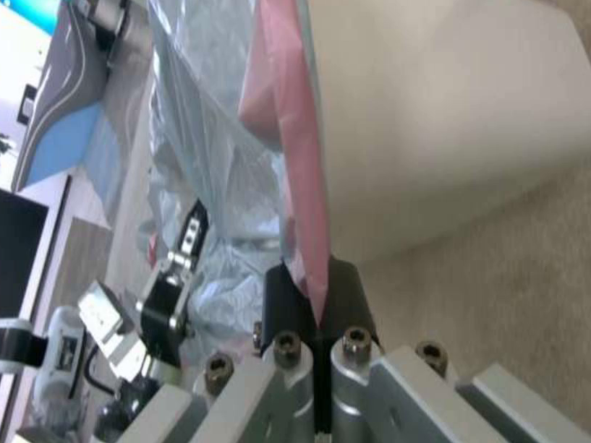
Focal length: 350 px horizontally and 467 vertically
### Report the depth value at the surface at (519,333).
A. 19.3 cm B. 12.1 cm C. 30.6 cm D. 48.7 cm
D

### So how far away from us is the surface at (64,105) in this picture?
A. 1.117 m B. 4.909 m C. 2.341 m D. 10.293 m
B

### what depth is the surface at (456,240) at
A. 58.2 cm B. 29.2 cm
A

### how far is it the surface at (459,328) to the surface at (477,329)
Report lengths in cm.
2.6 cm

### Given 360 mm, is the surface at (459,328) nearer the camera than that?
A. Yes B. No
B

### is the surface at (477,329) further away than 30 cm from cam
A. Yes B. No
A

